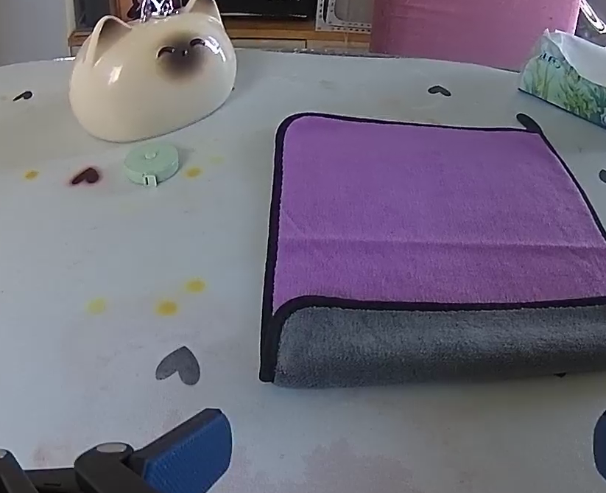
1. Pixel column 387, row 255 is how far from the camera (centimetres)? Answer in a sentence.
In this image, the depth of pixel column 387, row 255 is roughly 39.5 centimeters.
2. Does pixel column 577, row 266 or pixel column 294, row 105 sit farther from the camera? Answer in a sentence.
Looking at pixel column 577, row 266 and pixel column 294, row 105, the one further back is pixel column 294, row 105.
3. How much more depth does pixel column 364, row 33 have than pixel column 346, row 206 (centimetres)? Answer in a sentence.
The depth of pixel column 364, row 33 exceeds that of pixel column 346, row 206 by 154.8 centimeters.
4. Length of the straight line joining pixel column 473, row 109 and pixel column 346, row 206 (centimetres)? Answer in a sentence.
Pixel column 473, row 109 and pixel column 346, row 206 are 24.9 centimeters apart.
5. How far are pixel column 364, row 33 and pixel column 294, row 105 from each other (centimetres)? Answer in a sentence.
A string stretched from pixel column 364, row 33 to pixel column 294, row 105 would measure 158.2 centimeters.
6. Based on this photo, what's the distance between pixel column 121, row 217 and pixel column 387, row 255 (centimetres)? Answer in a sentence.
As the crow flies, pixel column 121, row 217 to pixel column 387, row 255 is 21.2 centimeters.
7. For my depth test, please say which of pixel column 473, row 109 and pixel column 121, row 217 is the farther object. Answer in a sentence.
Between pixel column 473, row 109 and pixel column 121, row 217, the more distant from the lens is pixel column 473, row 109.
